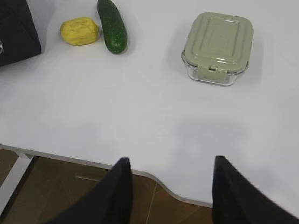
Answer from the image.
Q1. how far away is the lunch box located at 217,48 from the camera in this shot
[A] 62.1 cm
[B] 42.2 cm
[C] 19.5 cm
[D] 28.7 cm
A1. B

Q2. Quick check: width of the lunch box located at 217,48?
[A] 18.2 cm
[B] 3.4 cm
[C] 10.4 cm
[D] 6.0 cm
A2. C

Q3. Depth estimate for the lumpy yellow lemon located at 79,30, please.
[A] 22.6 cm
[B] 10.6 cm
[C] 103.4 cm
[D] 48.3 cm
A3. D

